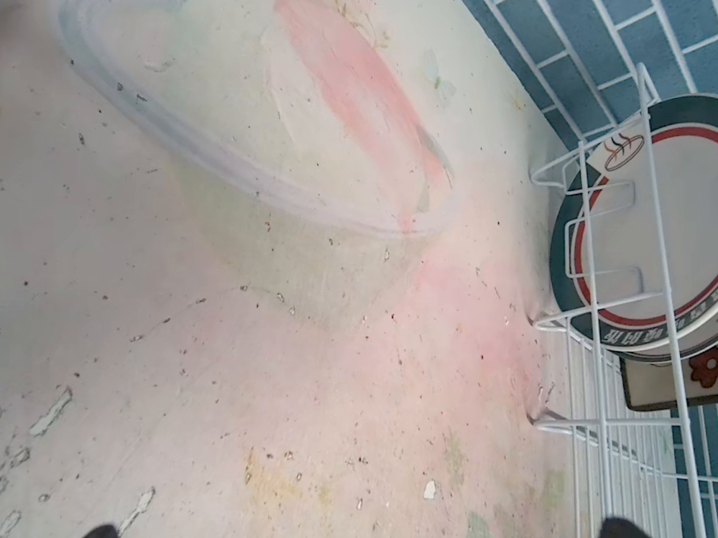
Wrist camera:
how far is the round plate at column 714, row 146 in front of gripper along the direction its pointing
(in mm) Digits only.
284

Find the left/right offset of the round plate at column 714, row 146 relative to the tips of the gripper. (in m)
right 0.258

